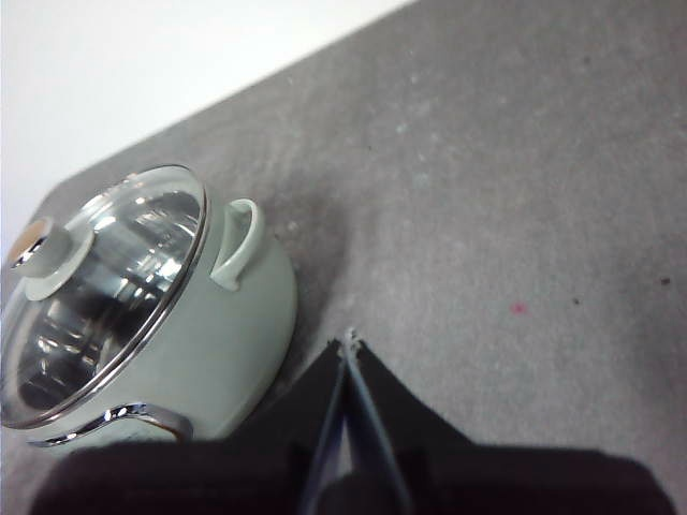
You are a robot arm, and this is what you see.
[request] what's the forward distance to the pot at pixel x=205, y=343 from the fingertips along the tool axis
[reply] Around 18.3 centimetres to go.
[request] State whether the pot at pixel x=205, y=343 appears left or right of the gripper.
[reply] It's left for the pot at pixel x=205, y=343.
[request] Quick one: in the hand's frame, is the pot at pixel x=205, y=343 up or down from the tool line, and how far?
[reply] It's 11.0 centimetres down in the gripper's frame.
